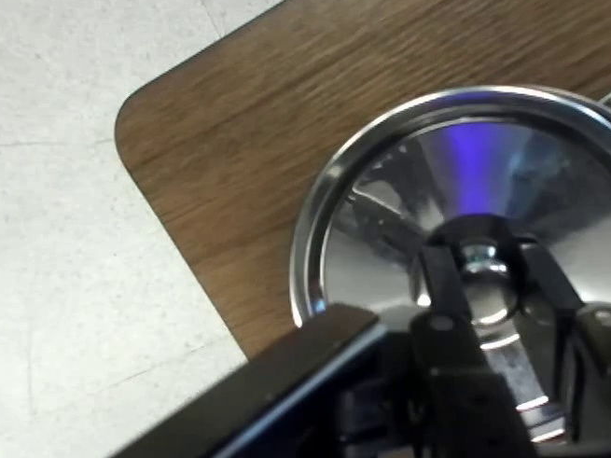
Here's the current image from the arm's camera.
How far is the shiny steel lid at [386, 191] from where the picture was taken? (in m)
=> 0.175 m
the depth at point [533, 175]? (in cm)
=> 16.6 cm
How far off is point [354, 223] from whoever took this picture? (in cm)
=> 17.9 cm
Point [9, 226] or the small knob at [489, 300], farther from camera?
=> point [9, 226]
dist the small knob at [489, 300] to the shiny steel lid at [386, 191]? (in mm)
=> 38 mm
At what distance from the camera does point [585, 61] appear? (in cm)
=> 18.3 cm
